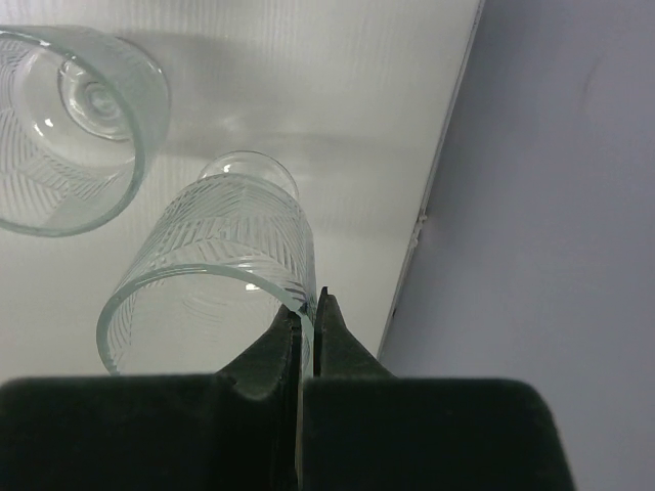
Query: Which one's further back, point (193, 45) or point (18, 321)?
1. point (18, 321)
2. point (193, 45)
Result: 1. point (18, 321)
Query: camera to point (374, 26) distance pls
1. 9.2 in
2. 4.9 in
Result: 1. 9.2 in
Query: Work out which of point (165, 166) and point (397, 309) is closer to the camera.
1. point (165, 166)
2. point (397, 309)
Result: 1. point (165, 166)
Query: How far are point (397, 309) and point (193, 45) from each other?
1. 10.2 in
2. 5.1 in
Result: 1. 10.2 in
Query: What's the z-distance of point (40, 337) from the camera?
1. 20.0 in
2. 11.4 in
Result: 2. 11.4 in
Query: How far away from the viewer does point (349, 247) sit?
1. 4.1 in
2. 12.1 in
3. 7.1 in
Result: 2. 12.1 in
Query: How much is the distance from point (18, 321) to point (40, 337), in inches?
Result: 0.7 in
